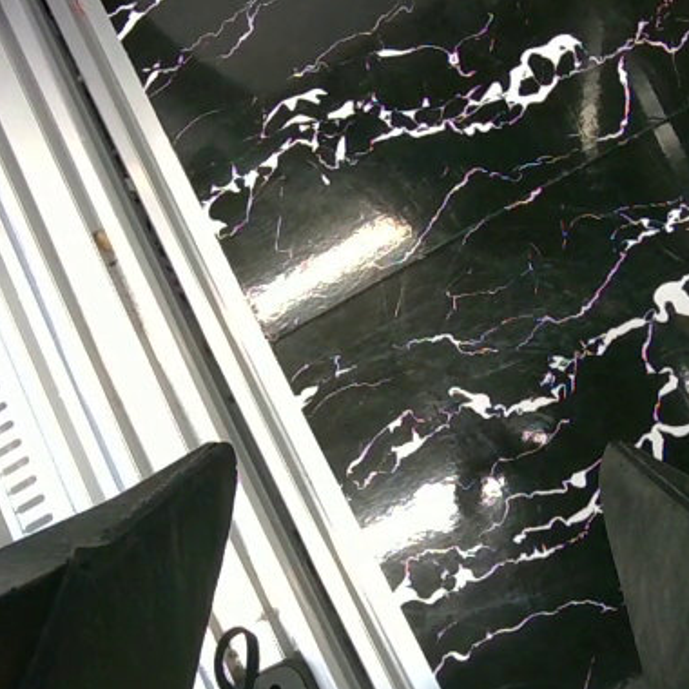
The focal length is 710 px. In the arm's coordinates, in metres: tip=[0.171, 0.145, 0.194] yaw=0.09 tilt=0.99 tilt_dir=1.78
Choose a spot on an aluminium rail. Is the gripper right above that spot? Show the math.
Aluminium rail: at (200, 381)
Where the gripper would land: (489, 453)
Offset right in the picture ≈ -0.148 m
Offset up in the picture ≈ 0.036 m
Picture right, in the arm's axes = (cos(yaw), sin(yaw)) = (cos(0.09), sin(0.09)) = (0.996, 0.090)
Picture up, in the arm's axes = (-sin(yaw), cos(yaw)) = (-0.090, 0.996)
Move = offset right × picture right + offset up × picture up = -0.148 × (0.996, 0.090) + 0.036 × (-0.090, 0.996) = (-0.151, 0.023) m
Target = tip + move = (0.171, 0.145) + (-0.151, 0.023) = (0.020, 0.168) m
Distance to move = √((-0.151)² + 0.023²) = 0.153 m
Lined up (within 0.02 m)? 0.153 ≥ 0.02, so no
